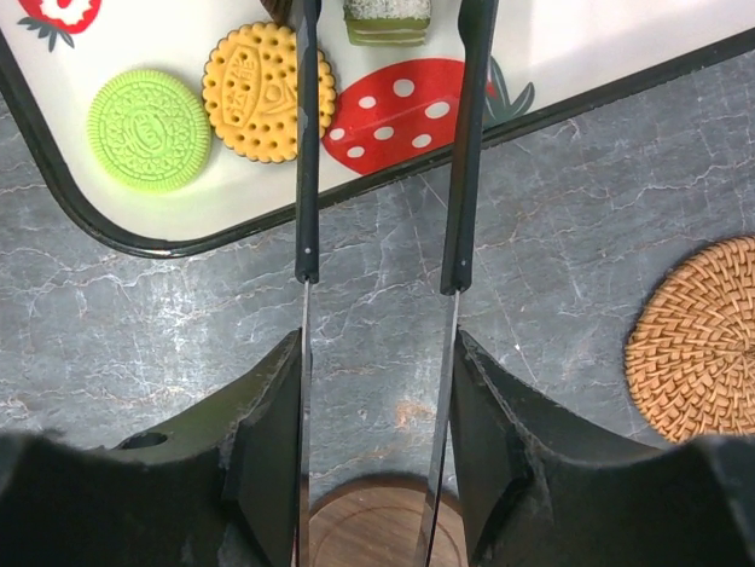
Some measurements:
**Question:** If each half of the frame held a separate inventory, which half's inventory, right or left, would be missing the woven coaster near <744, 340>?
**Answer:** left

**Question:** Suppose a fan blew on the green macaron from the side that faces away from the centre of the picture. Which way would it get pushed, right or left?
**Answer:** right

